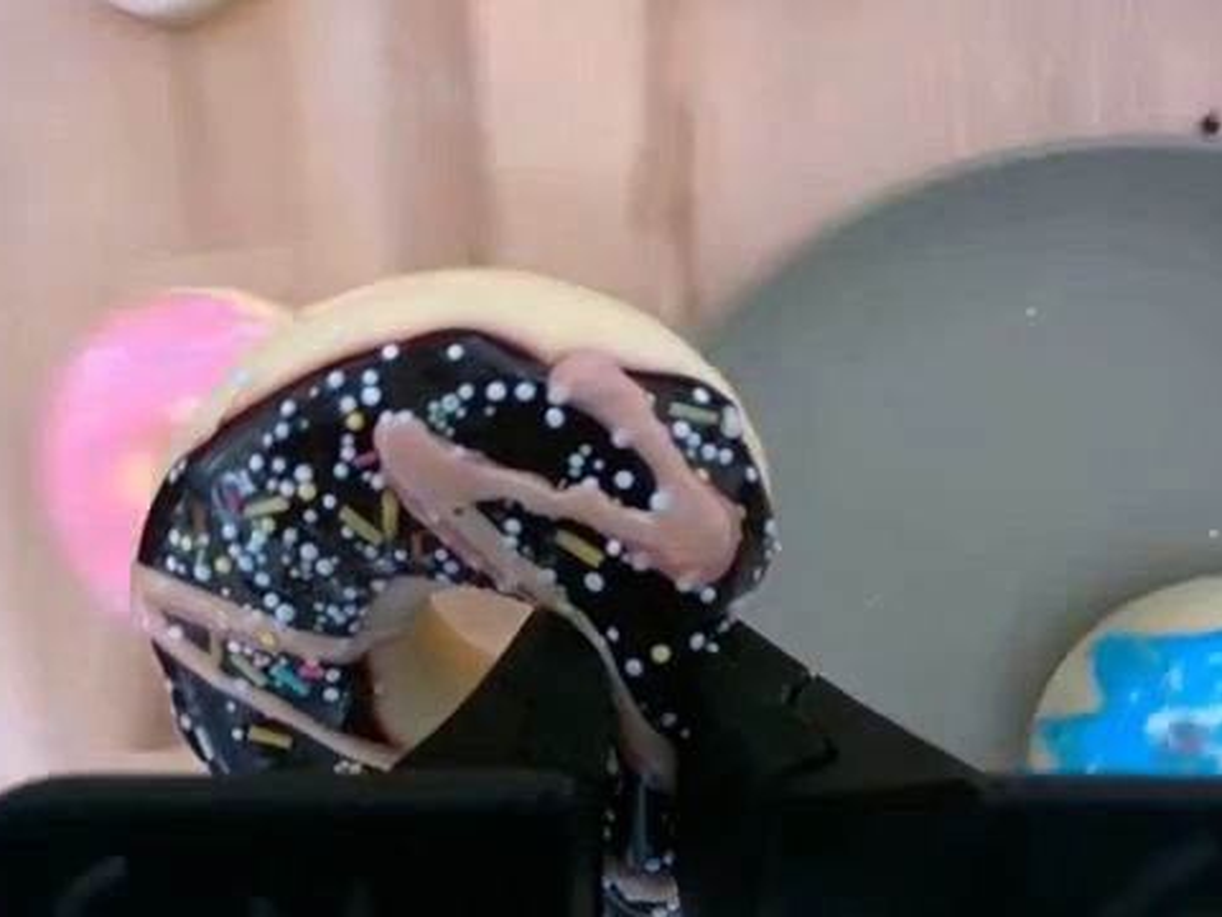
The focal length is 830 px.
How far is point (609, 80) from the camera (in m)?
0.183
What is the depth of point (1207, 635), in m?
0.154
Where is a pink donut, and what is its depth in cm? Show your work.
Pixel: (148, 365)
Opposite edges: (62, 548), (199, 292)
Span in pixels = sqrt((199 - 62)^2 + (548 - 292)^2) = 290 px
Real span ≈ 6.7 cm
Depth = focal length * real span / span in pixels = 830 * 6.7 / 290 = 19.2 cm
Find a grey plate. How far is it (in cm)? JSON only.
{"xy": [1037, 368], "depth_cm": 17.2}
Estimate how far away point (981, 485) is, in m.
0.175
